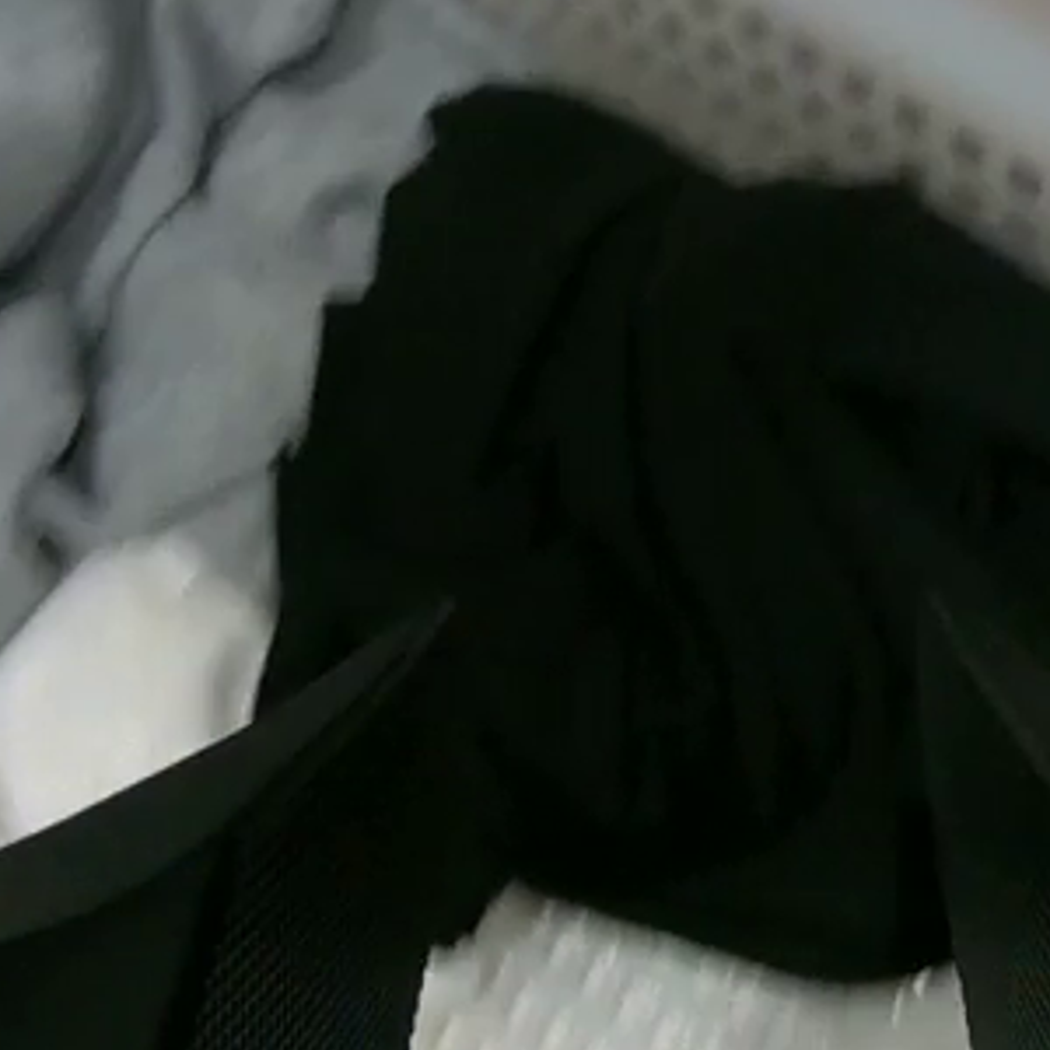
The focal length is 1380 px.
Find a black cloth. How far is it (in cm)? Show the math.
Pixel: (663, 414)
Edges: (559, 894), (897, 187)
Span in pixels = sqrt((897 - 559)^2 + (894 - 187)^2) = 784 px
Real span: about 14.5 cm
Distance from the camera = focal length * real span / span in pixels = 1380 * 14.5 / 784 = 25.5 cm
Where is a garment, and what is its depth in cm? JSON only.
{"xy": [78, 117], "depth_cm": 29.9}
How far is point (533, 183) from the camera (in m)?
0.251
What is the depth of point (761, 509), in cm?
23.2
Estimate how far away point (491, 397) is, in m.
0.247
